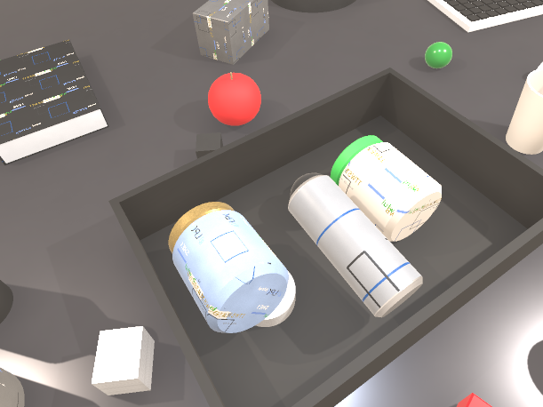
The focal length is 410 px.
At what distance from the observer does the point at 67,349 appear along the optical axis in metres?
0.40

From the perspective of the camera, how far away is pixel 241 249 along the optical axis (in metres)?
0.34

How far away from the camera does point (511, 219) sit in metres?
0.46

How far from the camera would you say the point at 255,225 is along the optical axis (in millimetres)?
471

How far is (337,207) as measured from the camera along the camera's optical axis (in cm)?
37.1

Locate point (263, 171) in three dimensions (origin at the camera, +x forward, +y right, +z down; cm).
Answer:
(50.7, -1.0, -4.1)

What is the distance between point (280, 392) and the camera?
365 millimetres

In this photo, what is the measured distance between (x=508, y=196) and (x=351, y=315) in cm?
22.3

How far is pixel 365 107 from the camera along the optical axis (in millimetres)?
539

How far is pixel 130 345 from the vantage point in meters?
0.36

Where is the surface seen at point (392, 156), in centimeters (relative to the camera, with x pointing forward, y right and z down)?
(41.9, 12.5, -4.8)
